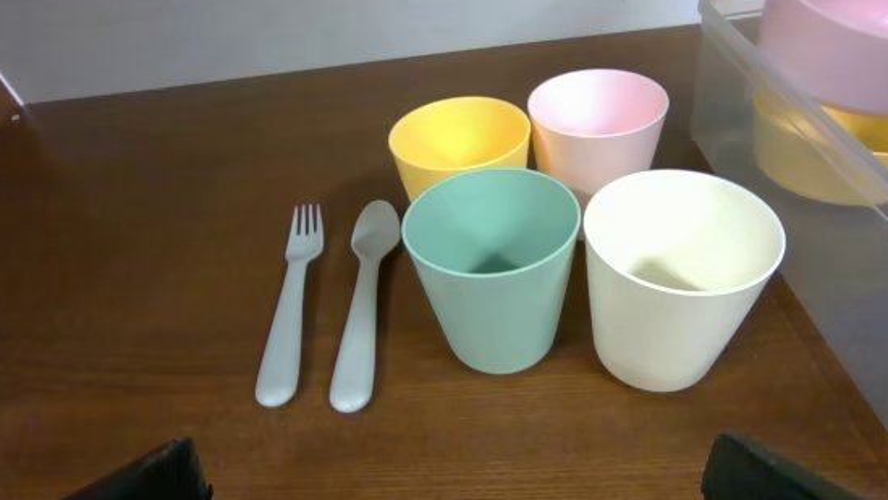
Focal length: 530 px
gripper lateral delta to the container located at (877, 271): 17.1 cm to the right
pre-approach end effector alignment for the yellow cup located at (465, 133): 0.2 cm to the right, then 1.1 cm up
gripper-frame offset to the pink cup located at (597, 109): 8.4 cm to the right, then 2.4 cm up, then 26.4 cm forward
sideways alignment to the white fork located at (277, 372): 9.9 cm to the left
the white spoon located at (374, 237) axial distance ahead of gripper: 25.8 cm
lateral correction for the white spoon located at (374, 237): left
the container located at (877, 271) depth estimate: 21.2 cm
